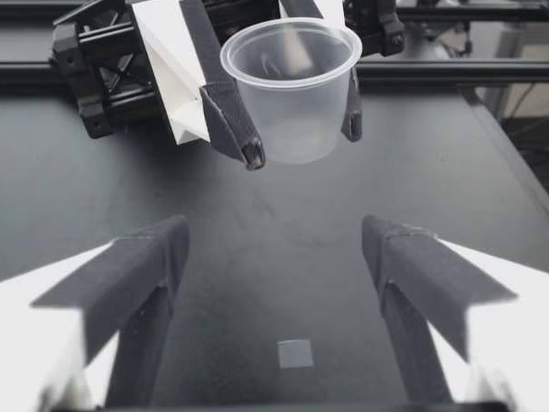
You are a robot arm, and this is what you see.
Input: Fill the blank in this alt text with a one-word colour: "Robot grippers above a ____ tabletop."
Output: Black
Input: Need depth of the spot at <257, 248> from the camera. [centimetres] Round it.
Output: 39
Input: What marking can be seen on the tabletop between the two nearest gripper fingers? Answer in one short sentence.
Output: There is a small pale square on the tabletop.
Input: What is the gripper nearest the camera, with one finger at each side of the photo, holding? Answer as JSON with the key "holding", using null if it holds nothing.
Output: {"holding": null}
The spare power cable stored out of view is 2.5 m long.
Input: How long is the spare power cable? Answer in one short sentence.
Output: The spare power cable is 2.5 m long.
Input: Give me the depth of the cup at <292, 88>. [centimetres] Round it.
Output: 17
Input: The spot at <257, 248> from the cup at <292, 88>, distance, in centimetres? Round it.
Output: 23
